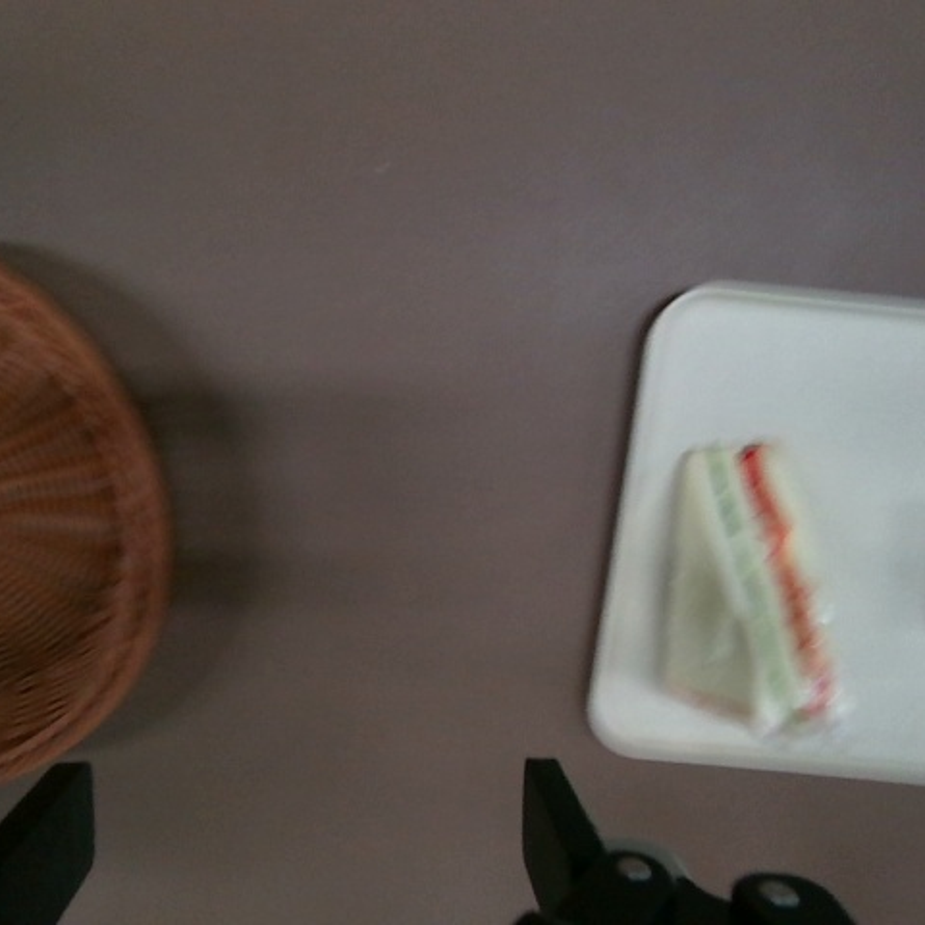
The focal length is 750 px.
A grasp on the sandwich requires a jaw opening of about 82 mm.
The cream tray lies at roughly 391 mm from the camera.
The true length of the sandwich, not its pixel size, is 161 mm.
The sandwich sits 411 mm from the camera.
